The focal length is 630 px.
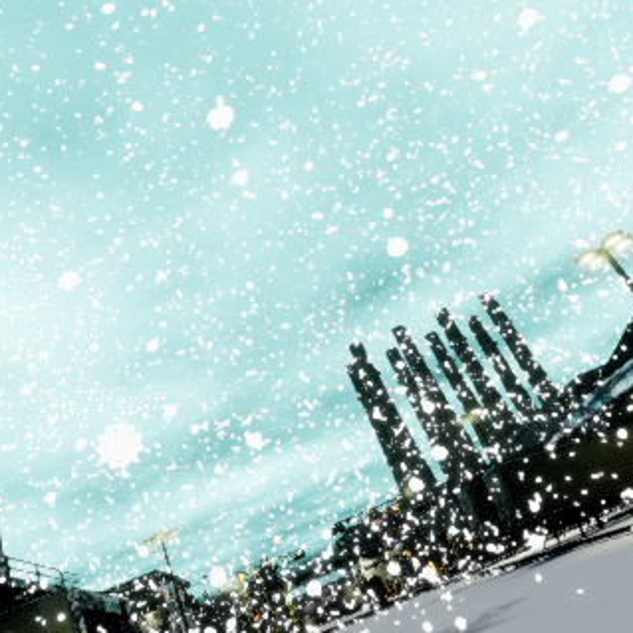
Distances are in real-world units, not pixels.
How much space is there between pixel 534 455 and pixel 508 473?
1615 mm

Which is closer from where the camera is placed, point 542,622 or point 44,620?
point 542,622

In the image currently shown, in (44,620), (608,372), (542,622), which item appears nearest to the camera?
(542,622)

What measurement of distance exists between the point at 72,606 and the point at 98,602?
13.8ft

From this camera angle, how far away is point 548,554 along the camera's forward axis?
113 feet

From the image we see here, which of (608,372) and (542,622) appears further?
(608,372)

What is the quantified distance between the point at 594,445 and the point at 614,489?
82.1 inches

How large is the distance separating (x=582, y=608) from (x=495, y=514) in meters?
25.3

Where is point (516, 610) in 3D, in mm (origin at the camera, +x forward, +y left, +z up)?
(16472, -4635, -6941)

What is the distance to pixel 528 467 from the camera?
32.7m

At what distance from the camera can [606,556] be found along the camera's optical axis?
20.8m

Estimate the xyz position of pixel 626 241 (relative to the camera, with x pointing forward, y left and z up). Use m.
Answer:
(28.55, -12.90, 3.37)

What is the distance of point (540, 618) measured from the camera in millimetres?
13319

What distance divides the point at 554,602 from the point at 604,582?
111cm

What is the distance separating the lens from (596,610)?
11.5 metres

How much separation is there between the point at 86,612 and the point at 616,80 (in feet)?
78.5

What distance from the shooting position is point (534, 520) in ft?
111

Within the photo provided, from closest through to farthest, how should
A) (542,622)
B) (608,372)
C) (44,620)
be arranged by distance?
1. (542,622)
2. (44,620)
3. (608,372)

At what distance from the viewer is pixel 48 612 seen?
20.2 m

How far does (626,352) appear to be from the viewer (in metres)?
45.8

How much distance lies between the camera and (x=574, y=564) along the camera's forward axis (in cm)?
2290

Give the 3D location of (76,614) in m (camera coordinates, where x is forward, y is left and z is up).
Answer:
(20.78, 7.99, -9.66)
